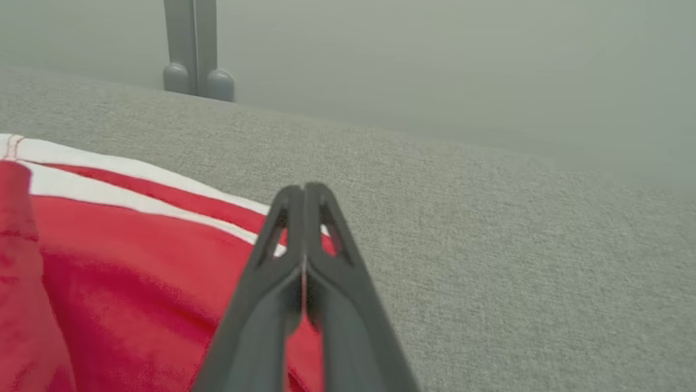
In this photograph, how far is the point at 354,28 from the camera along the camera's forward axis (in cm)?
58.5

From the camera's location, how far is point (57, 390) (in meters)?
0.109

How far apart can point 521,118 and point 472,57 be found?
11.6 cm

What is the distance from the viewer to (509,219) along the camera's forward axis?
0.293 m

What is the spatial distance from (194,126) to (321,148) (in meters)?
0.092

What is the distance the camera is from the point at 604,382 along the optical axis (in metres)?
0.217

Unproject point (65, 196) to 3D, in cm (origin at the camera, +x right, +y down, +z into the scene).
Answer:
(-11.8, 0.1, 17.9)

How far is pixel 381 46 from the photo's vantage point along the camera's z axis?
59.9 centimetres

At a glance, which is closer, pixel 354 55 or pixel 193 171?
pixel 193 171

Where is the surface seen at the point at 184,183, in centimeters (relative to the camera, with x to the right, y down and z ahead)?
(-7.6, -0.5, 20.8)

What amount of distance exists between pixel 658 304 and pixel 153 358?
0.823 ft

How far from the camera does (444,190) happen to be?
0.304 m

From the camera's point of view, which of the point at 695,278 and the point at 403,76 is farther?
the point at 403,76

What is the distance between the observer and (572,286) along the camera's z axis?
258mm

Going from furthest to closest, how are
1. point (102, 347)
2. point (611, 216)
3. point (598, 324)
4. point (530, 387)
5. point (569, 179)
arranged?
1. point (569, 179)
2. point (611, 216)
3. point (598, 324)
4. point (530, 387)
5. point (102, 347)

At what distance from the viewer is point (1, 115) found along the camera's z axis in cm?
27.7

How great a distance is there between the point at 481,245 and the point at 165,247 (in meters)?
0.174

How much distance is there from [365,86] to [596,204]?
1.233 feet

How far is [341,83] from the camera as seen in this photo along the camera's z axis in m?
0.639

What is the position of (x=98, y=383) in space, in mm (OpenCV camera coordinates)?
(-79, 60, 140)

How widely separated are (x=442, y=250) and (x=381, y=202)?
1.77 inches

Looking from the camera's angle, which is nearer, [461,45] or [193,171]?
[193,171]

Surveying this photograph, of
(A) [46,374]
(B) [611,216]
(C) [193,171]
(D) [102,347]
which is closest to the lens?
(A) [46,374]
